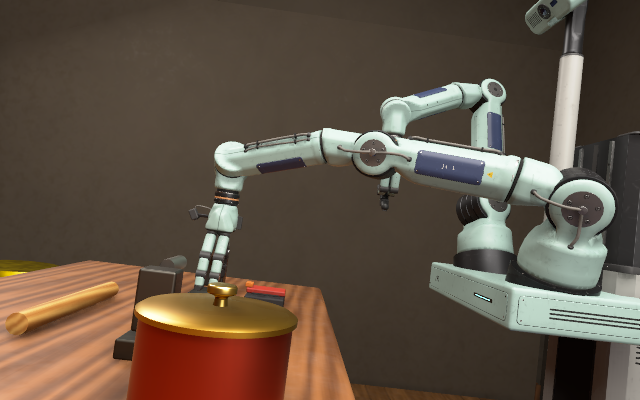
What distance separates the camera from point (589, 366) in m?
1.031

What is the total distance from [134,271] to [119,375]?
95.1cm

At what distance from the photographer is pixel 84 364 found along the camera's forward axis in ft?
2.060

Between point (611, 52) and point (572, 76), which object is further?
point (611, 52)

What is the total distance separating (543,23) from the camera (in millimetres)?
1154

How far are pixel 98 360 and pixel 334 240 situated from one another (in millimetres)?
2439

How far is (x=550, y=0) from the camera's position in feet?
3.563

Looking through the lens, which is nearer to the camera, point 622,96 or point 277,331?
point 277,331

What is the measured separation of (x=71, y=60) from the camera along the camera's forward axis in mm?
3023

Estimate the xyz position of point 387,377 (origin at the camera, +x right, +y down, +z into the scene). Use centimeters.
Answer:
(45.2, 119.0, 302.8)

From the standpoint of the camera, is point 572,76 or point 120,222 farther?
point 120,222

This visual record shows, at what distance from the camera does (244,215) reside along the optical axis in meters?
3.031

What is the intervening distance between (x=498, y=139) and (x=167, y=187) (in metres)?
2.266

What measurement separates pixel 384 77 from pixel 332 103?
40.5cm

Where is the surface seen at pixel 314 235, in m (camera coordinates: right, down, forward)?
(-0.037, 0.239, 3.047)

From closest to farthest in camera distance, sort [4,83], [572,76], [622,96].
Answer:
[572,76] → [622,96] → [4,83]

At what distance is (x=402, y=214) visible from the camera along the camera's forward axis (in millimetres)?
3082

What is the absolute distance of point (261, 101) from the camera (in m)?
3.071

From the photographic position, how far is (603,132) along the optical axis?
285.7cm

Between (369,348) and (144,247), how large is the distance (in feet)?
5.389

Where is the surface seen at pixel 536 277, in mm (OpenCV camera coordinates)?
(419, 150, 875)

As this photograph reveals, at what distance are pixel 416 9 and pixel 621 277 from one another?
277.1cm

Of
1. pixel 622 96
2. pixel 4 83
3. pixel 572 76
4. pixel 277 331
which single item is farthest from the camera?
pixel 4 83
